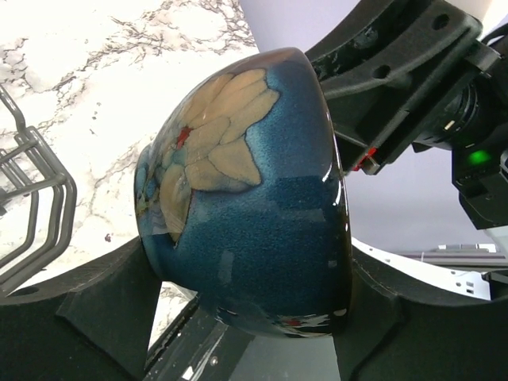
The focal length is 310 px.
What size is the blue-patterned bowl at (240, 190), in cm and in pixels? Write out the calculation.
Physical size ≈ 9.3 cm
Edge pixels: (219, 72), (262, 334)
Apparent size = √((262 - 219)² + (334 - 72)²) = 266 px
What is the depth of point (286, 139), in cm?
8.8
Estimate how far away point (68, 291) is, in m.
0.074
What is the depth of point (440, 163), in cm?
60.2
